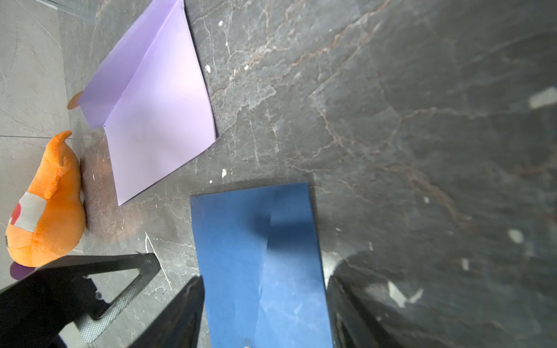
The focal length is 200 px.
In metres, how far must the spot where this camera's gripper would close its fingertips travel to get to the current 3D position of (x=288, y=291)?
0.021

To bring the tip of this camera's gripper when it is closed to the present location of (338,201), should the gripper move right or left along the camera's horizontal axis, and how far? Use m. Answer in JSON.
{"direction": "right", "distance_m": 0.032}

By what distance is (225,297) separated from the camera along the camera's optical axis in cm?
14.3

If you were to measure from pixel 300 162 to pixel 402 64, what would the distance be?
0.178 feet

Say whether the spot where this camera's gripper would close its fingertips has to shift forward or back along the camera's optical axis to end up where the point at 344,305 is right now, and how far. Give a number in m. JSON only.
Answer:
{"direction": "back", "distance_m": 0.020}

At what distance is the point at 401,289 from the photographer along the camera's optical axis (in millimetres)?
79

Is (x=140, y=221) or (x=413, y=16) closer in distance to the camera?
(x=413, y=16)

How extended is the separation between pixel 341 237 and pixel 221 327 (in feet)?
0.402

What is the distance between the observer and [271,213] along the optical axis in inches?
4.49

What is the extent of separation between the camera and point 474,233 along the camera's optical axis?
65 mm

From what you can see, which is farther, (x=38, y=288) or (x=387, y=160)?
(x=38, y=288)

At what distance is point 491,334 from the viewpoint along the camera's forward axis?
6.5 centimetres

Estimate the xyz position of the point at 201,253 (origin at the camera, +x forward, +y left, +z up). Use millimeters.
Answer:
(158, 54, -60)

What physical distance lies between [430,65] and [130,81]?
0.829 ft

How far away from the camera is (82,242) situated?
424mm

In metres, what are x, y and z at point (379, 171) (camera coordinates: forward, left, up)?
(0.080, -0.045, 0.001)

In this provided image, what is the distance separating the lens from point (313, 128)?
95 mm

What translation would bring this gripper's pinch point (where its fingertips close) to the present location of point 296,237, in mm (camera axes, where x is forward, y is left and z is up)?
(10, -14, 19)

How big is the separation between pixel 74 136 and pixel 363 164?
52.8cm

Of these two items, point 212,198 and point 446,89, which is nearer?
point 446,89

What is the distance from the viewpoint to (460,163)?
66mm

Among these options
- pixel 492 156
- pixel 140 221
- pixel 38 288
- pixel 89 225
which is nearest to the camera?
pixel 492 156

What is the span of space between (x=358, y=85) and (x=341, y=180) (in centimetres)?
3.8

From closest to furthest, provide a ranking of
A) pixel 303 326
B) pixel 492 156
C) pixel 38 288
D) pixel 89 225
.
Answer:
pixel 492 156 → pixel 303 326 → pixel 38 288 → pixel 89 225

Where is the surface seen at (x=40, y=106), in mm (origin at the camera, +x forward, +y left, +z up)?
(411, 482, 134)

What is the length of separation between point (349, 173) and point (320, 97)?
0.116ft

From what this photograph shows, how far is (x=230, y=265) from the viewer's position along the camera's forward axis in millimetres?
138
